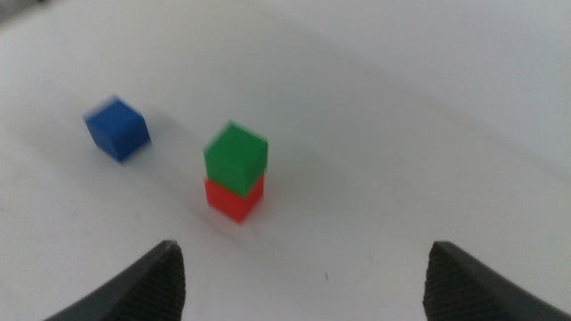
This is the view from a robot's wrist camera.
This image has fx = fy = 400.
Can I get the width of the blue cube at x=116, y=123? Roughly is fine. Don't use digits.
sixty-eight millimetres
